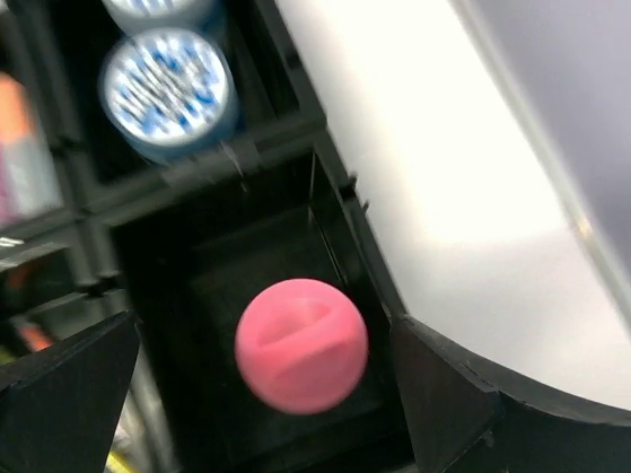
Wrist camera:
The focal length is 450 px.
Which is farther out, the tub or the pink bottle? The tub.
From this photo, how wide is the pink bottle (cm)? 4.2 centimeters.
